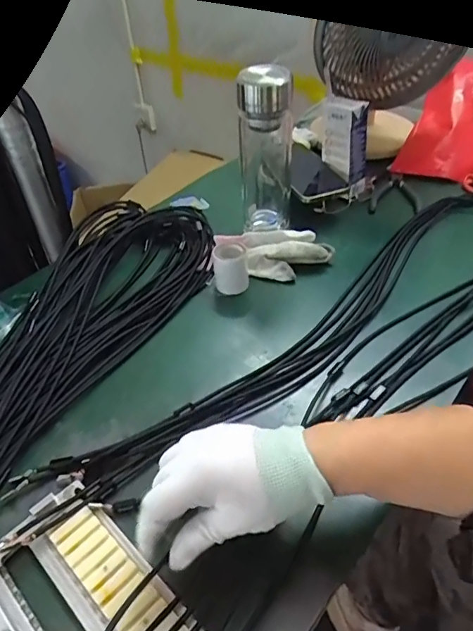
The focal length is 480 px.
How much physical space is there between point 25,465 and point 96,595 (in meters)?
0.14

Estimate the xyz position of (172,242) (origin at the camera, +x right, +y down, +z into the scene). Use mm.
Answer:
(-90, -101, 663)

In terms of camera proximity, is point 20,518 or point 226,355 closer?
point 20,518

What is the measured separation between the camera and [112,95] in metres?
1.82

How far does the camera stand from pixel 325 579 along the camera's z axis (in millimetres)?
336

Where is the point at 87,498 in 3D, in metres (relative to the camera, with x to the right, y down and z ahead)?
(-0.121, 0.148, 0.386)

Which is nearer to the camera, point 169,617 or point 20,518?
point 169,617

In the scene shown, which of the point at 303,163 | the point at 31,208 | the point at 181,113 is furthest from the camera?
the point at 181,113

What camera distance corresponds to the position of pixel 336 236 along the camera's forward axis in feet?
2.04

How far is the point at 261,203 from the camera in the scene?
0.66 metres

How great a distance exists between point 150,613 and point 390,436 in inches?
7.94

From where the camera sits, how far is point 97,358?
0.50m

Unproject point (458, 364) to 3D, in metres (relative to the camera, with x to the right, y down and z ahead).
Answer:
(0.229, 0.050, 0.491)

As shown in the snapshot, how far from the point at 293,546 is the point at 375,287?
33.0cm

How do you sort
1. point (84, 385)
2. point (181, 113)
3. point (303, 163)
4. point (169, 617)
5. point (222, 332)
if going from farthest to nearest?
point (181, 113), point (303, 163), point (222, 332), point (84, 385), point (169, 617)

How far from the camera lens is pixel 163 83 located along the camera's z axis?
1.64 metres

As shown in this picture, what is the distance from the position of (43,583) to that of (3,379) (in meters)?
0.20

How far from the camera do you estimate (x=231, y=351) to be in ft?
1.71

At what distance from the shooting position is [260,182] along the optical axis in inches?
25.32

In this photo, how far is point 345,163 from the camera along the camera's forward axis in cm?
69.7

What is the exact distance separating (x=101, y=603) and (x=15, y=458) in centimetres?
15.1

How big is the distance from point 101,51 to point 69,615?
1.87m

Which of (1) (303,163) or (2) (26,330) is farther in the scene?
(1) (303,163)
